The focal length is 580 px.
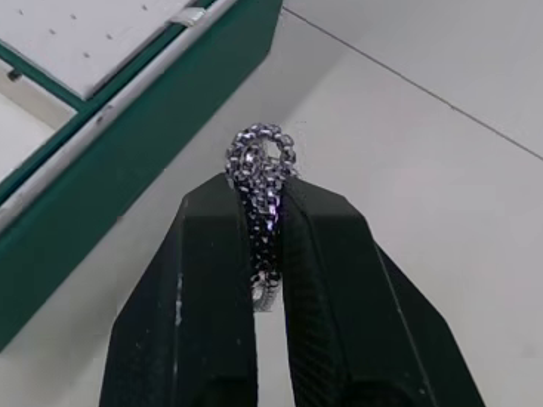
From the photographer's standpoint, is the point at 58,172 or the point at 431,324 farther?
the point at 58,172

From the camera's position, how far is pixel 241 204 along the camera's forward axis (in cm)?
8.5

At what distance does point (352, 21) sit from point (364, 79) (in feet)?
0.121

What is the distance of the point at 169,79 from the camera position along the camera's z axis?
0.180 meters

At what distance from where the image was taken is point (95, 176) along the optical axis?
170mm

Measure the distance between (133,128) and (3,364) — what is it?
0.288 ft

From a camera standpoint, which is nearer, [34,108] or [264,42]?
[34,108]

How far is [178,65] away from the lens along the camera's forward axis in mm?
182

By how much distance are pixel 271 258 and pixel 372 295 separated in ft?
0.079

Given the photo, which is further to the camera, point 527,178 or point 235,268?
point 527,178

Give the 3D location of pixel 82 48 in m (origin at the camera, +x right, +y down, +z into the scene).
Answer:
(-0.057, -0.046, 0.165)

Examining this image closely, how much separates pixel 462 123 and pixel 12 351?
0.629 feet

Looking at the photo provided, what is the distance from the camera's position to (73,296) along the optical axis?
0.198 m

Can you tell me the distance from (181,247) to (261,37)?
180 millimetres

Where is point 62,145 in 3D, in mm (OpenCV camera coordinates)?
(-59, -16, 157)

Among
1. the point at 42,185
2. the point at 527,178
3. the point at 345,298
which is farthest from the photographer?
the point at 527,178

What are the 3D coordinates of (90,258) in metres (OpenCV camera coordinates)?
(-0.065, 0.020, 0.205)

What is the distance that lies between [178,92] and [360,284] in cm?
13.4

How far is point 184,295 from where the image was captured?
6.5 centimetres

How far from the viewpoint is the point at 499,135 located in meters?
0.246

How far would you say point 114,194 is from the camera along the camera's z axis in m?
0.192

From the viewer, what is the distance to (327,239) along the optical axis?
0.075m

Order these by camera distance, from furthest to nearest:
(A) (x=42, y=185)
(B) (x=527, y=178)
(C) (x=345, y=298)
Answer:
(B) (x=527, y=178) → (A) (x=42, y=185) → (C) (x=345, y=298)
